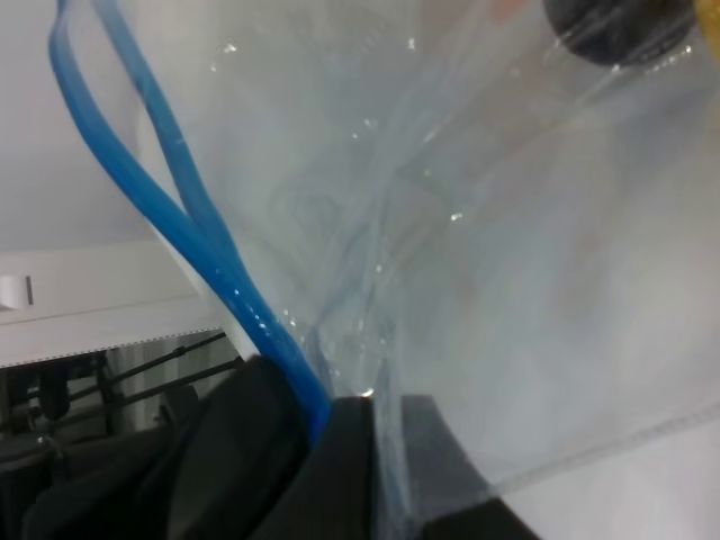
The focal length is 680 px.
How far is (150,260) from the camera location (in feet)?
3.14

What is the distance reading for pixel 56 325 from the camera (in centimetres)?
97.8

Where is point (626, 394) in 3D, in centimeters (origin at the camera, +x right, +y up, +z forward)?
(9.6, -4.3, 24.4)

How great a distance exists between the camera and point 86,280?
3.112 ft

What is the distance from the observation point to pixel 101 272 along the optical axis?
94.6cm

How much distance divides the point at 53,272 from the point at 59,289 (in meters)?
0.03

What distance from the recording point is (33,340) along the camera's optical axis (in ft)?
3.19

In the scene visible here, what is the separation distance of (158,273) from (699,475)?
945 mm

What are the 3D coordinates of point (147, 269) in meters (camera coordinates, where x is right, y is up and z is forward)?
(-0.298, 0.007, 0.967)

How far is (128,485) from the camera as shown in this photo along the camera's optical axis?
109 millimetres

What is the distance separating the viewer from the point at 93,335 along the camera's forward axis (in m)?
1.00

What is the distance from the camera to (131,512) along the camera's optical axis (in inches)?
4.33

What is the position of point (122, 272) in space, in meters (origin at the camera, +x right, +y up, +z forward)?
(-0.331, 0.002, 0.957)

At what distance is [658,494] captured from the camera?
0.11 meters
